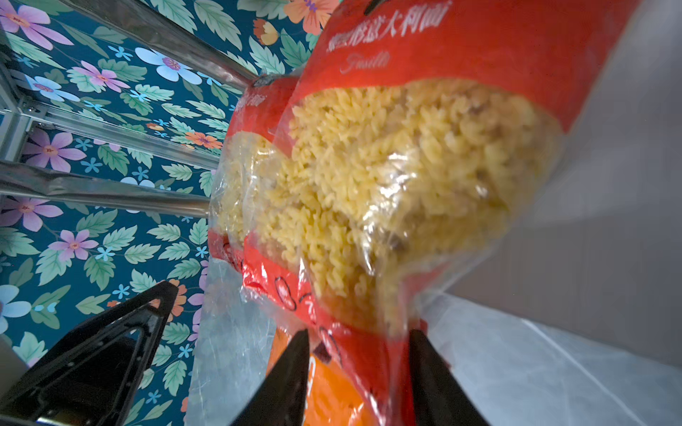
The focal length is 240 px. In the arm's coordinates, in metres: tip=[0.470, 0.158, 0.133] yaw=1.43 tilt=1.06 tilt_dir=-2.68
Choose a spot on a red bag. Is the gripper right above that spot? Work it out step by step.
Red bag: at (405, 184)
Where the gripper would land: (472, 323)
Gap right in the picture ≈ 0.028 m (measured in the arm's xy plane; from this camera angle, the point appears left of the landing spot)
Gap up in the picture ≈ 0.057 m
Picture right, in the arm's axes = (cos(yaw), sin(yaw)) = (cos(1.43), sin(1.43)) = (0.140, 0.990)
Picture up, in the arm's axes = (-sin(yaw), cos(yaw)) = (-0.990, 0.140)
Move = gap right · picture right + gap up · picture up = 0.028 · (0.140, 0.990) + 0.057 · (-0.990, 0.140) = (-0.053, 0.036) m
Goal = tip + move = (0.470, 0.158) + (-0.053, 0.036) = (0.417, 0.194) m
Distance to move = √((-0.053)² + 0.036²) = 0.064 m
Lined up (within 0.02 m)? 0.064 ≥ 0.02, so no
